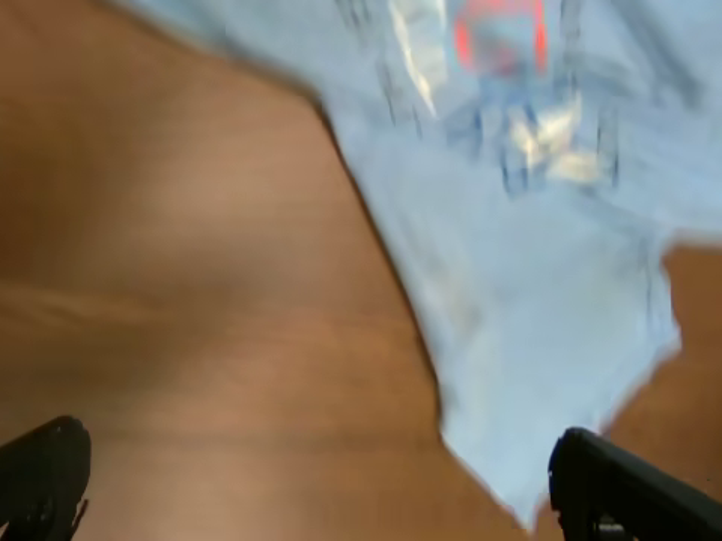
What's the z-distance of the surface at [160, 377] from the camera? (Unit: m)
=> Approximately 0.25 meters.
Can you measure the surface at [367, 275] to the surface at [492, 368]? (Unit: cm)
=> Looks like 12 centimeters.
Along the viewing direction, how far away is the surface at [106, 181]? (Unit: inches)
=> 9 inches, roughly.
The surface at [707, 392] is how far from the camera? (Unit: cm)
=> The surface at [707, 392] sits about 44 centimeters away.
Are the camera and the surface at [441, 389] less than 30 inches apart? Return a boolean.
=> True
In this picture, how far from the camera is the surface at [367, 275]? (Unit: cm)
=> The depth is 29 centimeters.
